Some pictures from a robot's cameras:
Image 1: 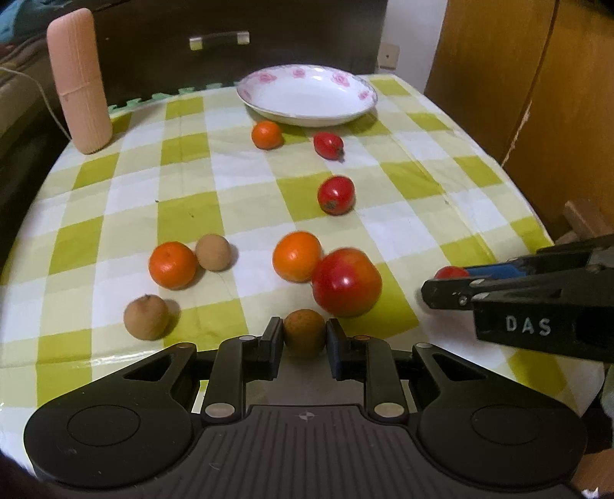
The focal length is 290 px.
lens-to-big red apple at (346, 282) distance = 16 centimeters.
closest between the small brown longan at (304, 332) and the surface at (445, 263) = The small brown longan at (304, 332).
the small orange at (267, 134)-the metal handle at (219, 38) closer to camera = The small orange.
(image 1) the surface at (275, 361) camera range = 11 centimeters.
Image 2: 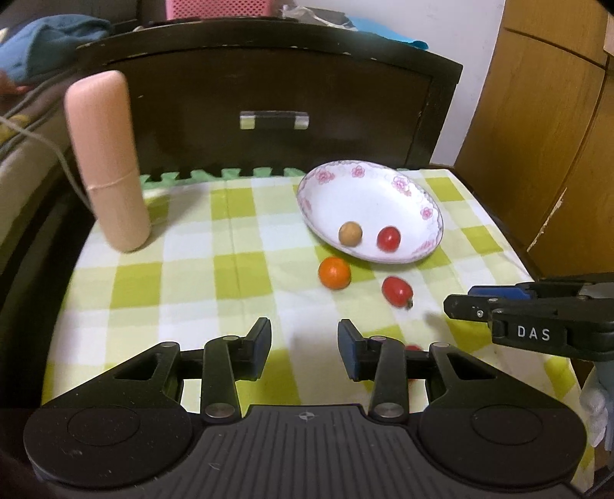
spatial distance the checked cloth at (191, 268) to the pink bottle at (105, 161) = 14 centimeters.
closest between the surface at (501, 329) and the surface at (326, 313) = The surface at (501, 329).
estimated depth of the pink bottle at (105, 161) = 19 centimeters.
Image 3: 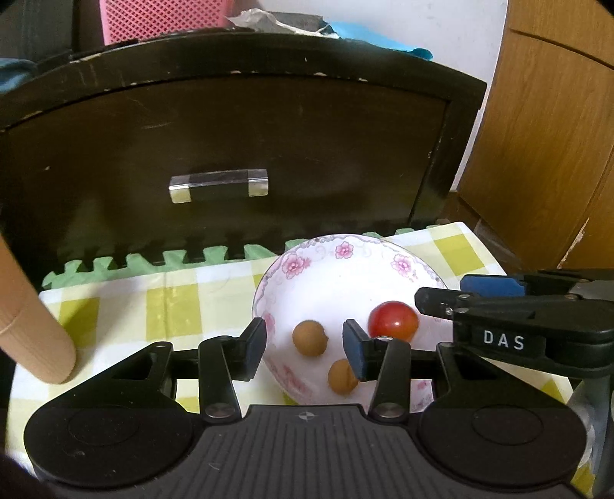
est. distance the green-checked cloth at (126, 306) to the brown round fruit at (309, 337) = 18 centimeters.
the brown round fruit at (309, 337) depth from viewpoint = 22 centimeters.
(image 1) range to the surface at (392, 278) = 21 centimeters.
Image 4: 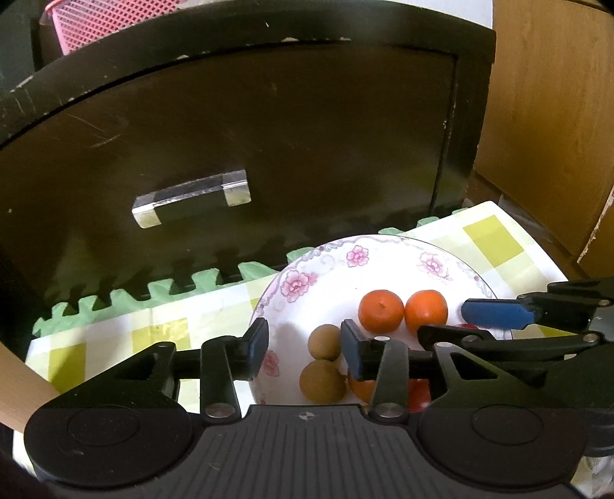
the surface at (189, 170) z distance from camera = 19 centimeters.
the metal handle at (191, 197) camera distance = 19 centimeters.
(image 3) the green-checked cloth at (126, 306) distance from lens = 24 centimeters.
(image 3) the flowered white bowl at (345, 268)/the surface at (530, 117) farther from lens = The surface at (530, 117).
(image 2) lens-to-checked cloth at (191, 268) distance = 28 centimeters.
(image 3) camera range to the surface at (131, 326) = 23 centimeters.
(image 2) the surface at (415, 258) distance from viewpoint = 29 centimeters.
